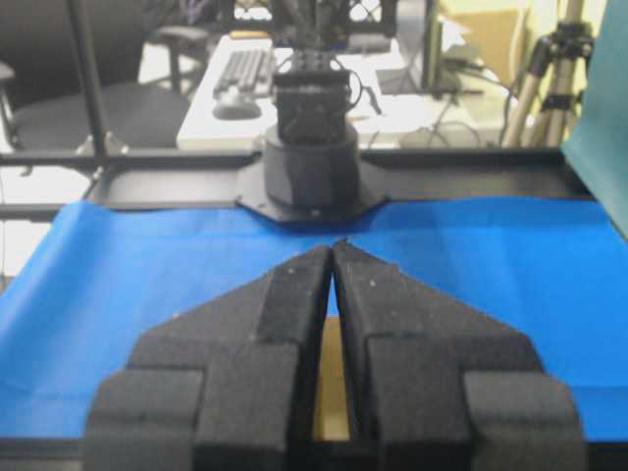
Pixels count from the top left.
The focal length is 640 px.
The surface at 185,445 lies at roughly 7.9 centimeters from the camera.
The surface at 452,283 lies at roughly 64.1 centimeters from the camera.
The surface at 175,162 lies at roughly 89.2 centimeters from the camera.
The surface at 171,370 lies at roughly 8.2 centimeters from the camera.
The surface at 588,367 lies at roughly 53.4 centimeters from the camera.
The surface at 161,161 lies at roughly 89.1 centimeters from the camera.
